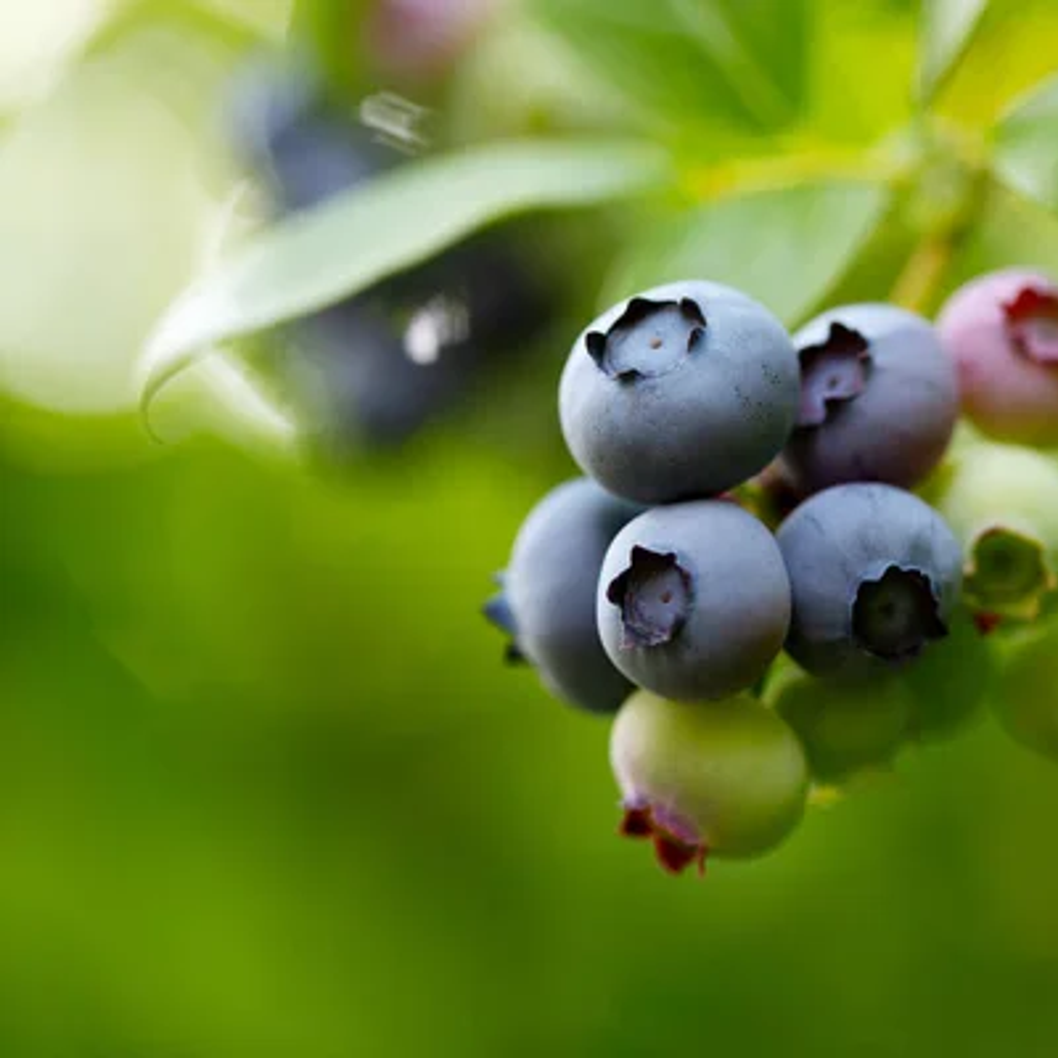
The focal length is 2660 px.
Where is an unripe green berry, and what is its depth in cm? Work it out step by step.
Pixel: (707, 778)
Endpoints: (612, 752), (802, 805)
Span in pixels = sqrt((802 - 612)**2 + (805 - 752)**2) = 197 px
True span ~ 1.3 cm
Distance from the camera = focal length * true span / span in pixels = 2660 * 1.3 / 197 = 17.6 cm
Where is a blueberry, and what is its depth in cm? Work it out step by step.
Pixel: (681, 392)
Endpoints: (567, 437), (792, 347)
Span in pixels = sqrt((792 - 567)**2 + (437 - 347)**2) = 242 px
True span ~ 1.5 cm
Distance from the camera = focal length * true span / span in pixels = 2660 * 1.5 / 242 = 16.5 cm
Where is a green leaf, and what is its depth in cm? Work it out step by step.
Pixel: (384, 239)
Endpoints: (146, 350), (654, 149)
Span in pixels = sqrt((654 - 146)**2 + (350 - 149)**2) = 546 px
True span ~ 4.1 cm
Distance from the camera = focal length * true span / span in pixels = 2660 * 4.1 / 546 = 20.0 cm
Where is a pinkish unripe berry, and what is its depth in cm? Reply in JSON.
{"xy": [1030, 358], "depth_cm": 18.0}
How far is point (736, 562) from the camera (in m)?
0.16
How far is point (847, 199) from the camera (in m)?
0.20
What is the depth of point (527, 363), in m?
0.25
